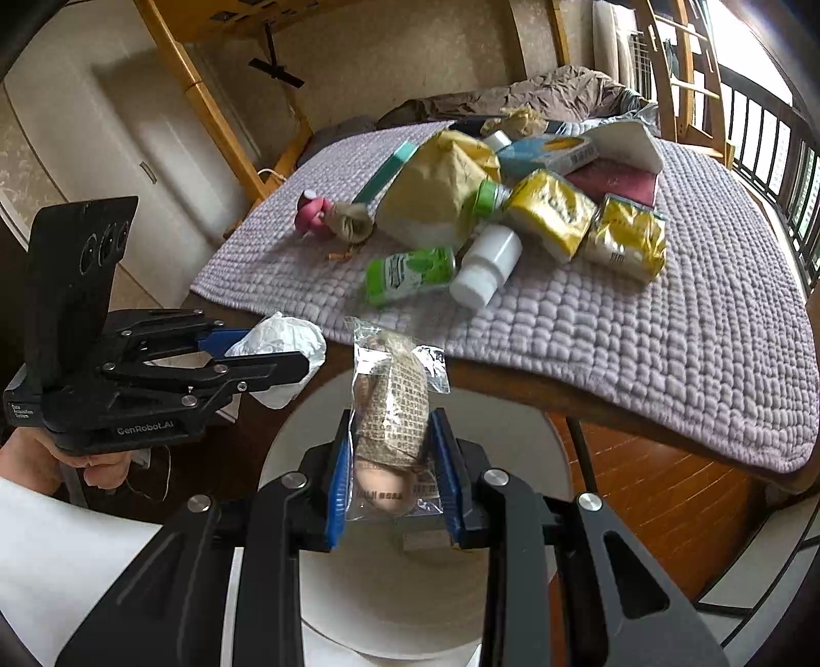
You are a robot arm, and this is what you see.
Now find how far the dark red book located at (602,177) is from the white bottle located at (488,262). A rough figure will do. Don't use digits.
one hundred sixty-six millimetres
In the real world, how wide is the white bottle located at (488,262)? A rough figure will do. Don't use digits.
thirty millimetres
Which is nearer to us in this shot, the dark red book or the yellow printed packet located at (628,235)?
the yellow printed packet
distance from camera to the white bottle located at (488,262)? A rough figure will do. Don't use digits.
one hundred eighty-three millimetres
